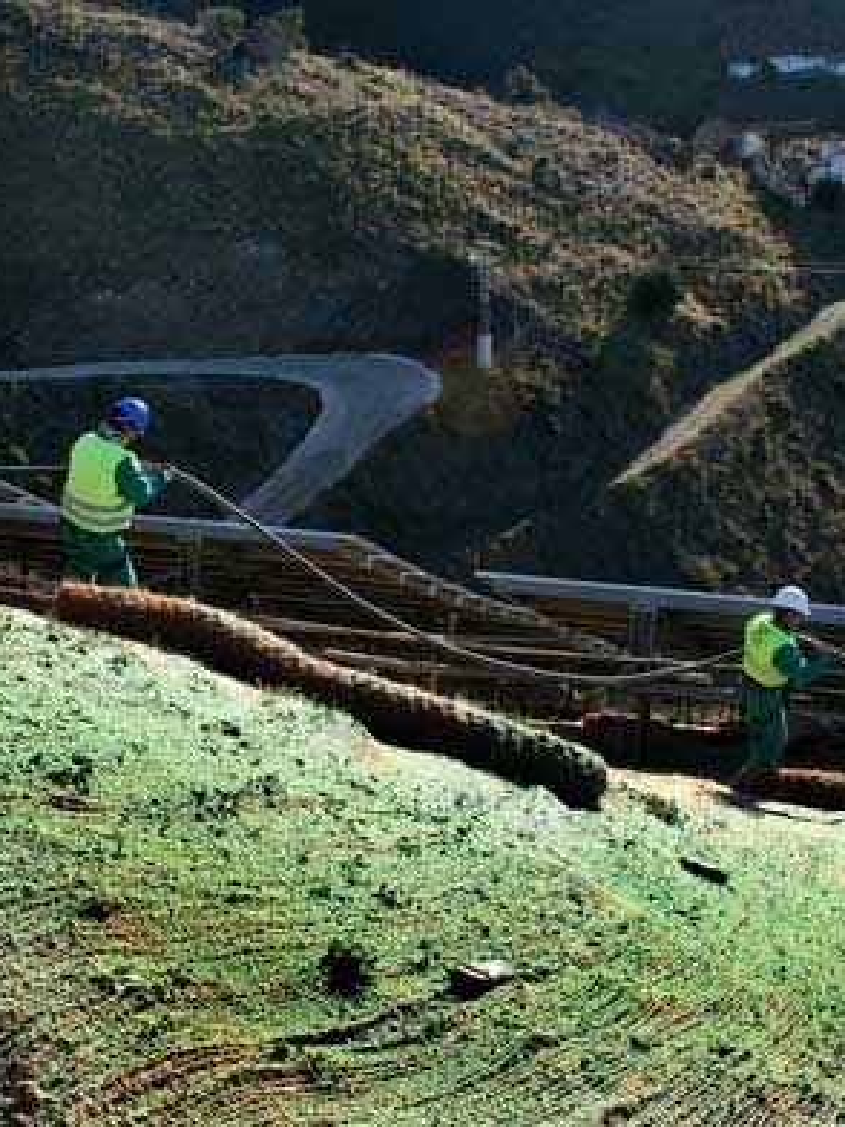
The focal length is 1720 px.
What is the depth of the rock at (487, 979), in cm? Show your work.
Opposite edges: (448, 984), (518, 972)
True span ≈ 31.4 cm
Apparent span = sqrt((518 - 448)^2 + (984 - 972)^2) = 71 px
Distance from the camera = focal length * true span / apparent span = 1720 * 31.4 / 71 = 760.7 cm
